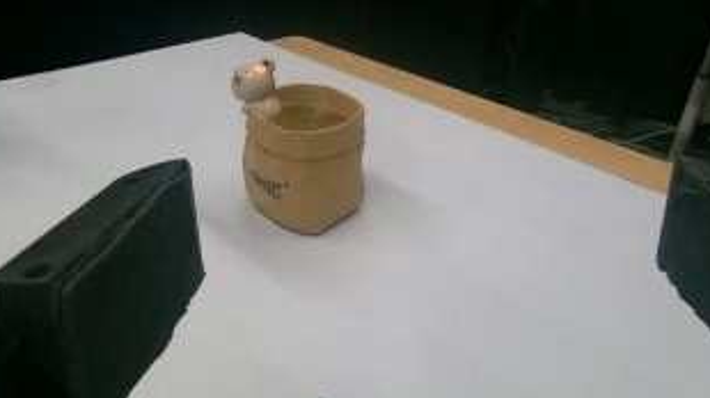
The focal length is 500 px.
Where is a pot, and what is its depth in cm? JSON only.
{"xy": [303, 154], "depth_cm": 29.5}
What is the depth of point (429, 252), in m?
0.317
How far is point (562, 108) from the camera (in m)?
2.039
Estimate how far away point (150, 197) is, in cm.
7.5
